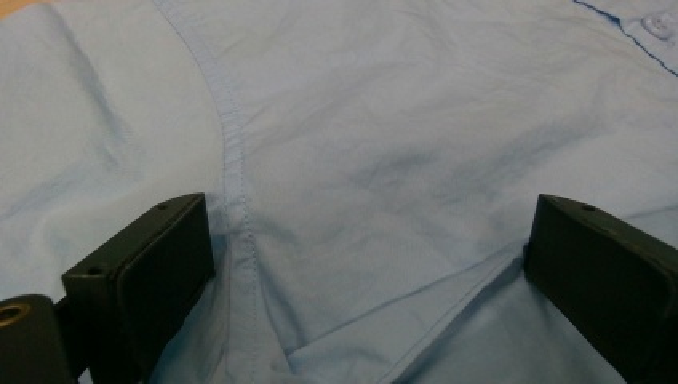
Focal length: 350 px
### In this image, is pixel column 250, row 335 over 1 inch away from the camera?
yes

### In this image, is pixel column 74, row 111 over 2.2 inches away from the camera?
yes

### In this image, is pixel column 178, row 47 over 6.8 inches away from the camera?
no

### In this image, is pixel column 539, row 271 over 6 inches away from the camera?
no

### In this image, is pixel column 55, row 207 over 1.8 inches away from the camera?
yes

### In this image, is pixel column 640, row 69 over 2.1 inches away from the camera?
yes

